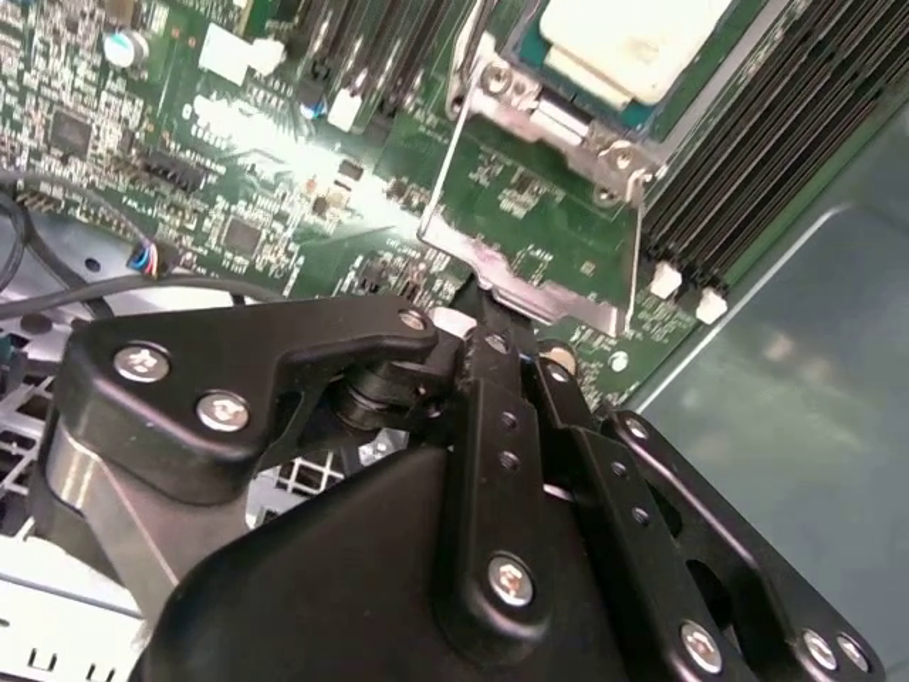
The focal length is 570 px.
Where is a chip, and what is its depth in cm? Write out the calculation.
Pixel: (71, 134)
Opposite edges: (49, 129), (89, 139)
Span in pixels = sqrt((89 - 49)^2 + (139 - 129)^2) = 41 px
Physical span ≈ 1.2 cm
Distance = focal length * physical span / span in pixels = 570 * 1.2 / 41 = 16.7 cm
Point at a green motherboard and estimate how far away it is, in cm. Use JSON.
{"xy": [273, 198], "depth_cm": 18.6}
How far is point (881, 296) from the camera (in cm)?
15.6
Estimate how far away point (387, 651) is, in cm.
5.5
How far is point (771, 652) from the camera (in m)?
0.081
